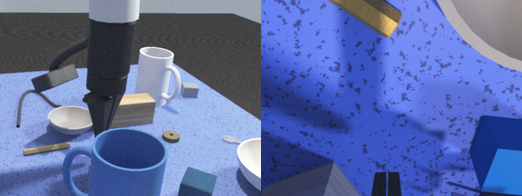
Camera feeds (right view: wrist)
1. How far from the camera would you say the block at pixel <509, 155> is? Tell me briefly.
The camera is 97 mm from the block at pixel <509, 155>.
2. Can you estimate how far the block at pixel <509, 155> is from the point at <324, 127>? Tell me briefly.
About 75 mm apart.
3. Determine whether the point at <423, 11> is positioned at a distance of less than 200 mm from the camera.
Yep
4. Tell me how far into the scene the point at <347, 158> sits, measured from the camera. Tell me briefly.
Roughly 129 mm.
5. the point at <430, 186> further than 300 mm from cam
Nope
